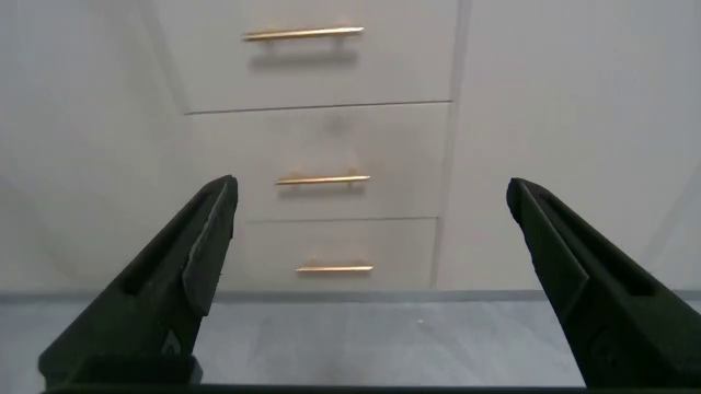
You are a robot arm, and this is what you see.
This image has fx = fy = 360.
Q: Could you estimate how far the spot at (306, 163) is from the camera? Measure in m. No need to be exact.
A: That's 0.60 metres.
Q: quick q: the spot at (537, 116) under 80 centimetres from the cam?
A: yes
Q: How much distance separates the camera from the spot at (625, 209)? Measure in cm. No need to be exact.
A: Close to 63 centimetres.
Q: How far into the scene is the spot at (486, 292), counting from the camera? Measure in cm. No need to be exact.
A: Somewhere near 83 centimetres.
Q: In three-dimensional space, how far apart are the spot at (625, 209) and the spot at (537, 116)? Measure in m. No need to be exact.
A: Somewhere around 0.28 metres.
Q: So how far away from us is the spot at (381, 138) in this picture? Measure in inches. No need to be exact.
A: Roughly 22 inches from the viewpoint.
